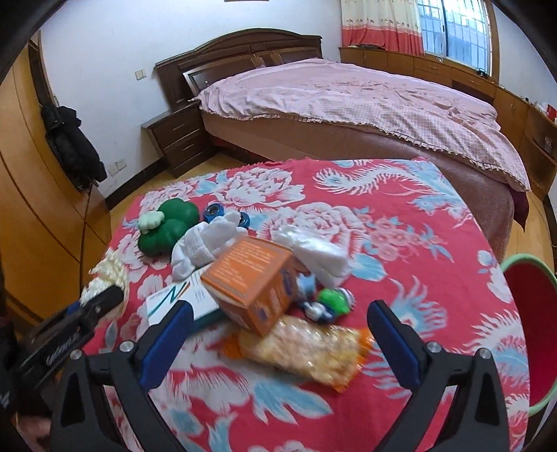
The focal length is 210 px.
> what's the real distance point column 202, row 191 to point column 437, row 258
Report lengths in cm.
around 33.2 centimetres
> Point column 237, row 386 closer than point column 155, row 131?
yes
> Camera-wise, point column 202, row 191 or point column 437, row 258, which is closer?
point column 437, row 258
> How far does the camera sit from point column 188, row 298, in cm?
around 17.5 centimetres
